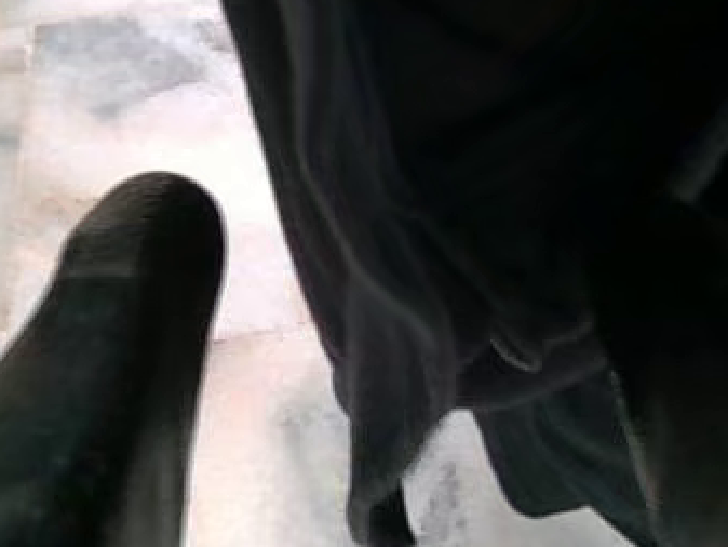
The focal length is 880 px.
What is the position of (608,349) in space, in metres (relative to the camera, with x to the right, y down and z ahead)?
(0.024, 0.007, 0.088)

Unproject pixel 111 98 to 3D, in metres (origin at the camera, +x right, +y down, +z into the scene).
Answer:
(-0.258, -0.178, 0.875)

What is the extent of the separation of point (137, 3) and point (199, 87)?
13.0 centimetres

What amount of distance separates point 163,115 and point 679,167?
2.685 feet

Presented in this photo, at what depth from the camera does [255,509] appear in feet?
2.511

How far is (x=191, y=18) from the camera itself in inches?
35.22

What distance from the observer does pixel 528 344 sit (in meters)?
0.101

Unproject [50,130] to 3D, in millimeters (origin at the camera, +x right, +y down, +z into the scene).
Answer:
(-317, -144, 871)

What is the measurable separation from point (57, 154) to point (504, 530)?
1.794 feet

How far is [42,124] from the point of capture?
34.41 inches

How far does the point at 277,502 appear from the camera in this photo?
766 millimetres

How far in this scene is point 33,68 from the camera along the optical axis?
35.21 inches

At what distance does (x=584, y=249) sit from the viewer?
96mm

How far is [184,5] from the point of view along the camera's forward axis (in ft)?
2.955

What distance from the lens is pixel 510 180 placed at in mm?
99
